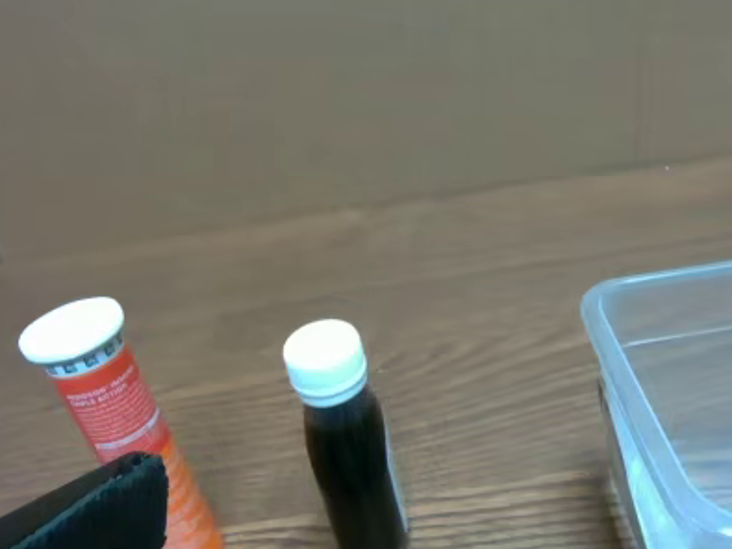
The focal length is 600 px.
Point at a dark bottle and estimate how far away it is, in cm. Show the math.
Location: (354, 468)
Edges: (308, 456), (389, 435)
Apparent span = sqrt((389 - 308)^2 + (456 - 435)^2) = 84 px
Physical span ≈ 3.3 cm
Depth = focal length * physical span / apparent span = 600 * 3.3 / 84 = 23.6 cm
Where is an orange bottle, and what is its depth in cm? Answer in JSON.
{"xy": [117, 421], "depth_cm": 22.4}
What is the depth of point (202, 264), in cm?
54.8
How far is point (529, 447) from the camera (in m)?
0.317
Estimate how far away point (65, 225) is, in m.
0.607
